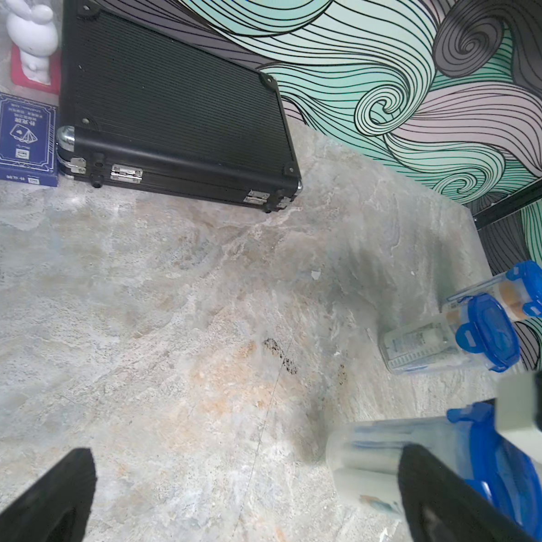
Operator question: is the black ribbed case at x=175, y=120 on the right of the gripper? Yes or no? no
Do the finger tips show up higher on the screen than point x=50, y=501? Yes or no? yes
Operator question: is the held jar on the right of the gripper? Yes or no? yes
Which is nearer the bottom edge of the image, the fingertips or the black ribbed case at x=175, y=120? the fingertips
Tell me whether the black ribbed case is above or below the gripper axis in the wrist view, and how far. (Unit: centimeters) 8.2 centimetres up
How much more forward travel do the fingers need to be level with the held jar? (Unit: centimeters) 11.6 centimetres
